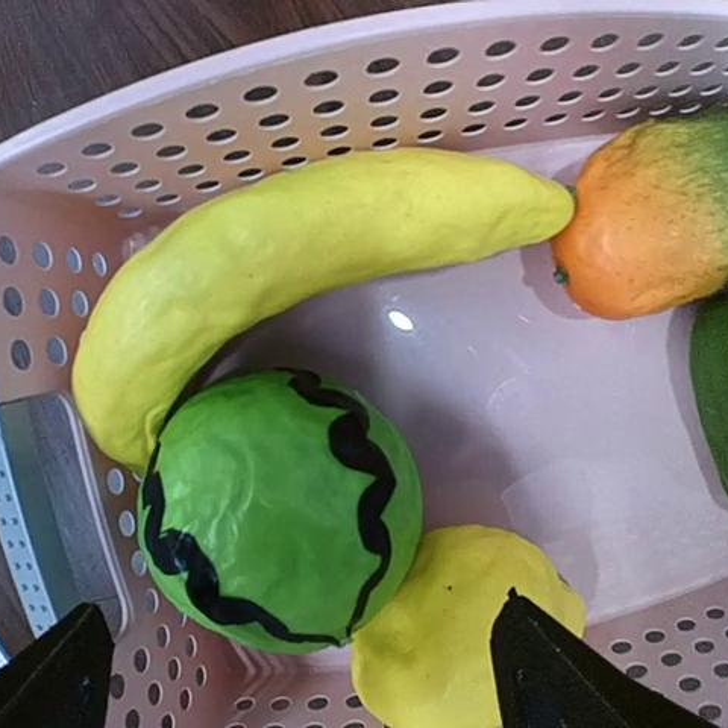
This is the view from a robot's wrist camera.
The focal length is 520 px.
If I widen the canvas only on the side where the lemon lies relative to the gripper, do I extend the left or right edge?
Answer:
right
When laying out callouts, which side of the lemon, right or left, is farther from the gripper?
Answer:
right
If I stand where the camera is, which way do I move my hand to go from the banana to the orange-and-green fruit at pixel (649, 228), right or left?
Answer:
right
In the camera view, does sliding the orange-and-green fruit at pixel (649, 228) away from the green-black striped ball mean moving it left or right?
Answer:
right
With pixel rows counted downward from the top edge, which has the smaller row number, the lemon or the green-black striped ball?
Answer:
the green-black striped ball
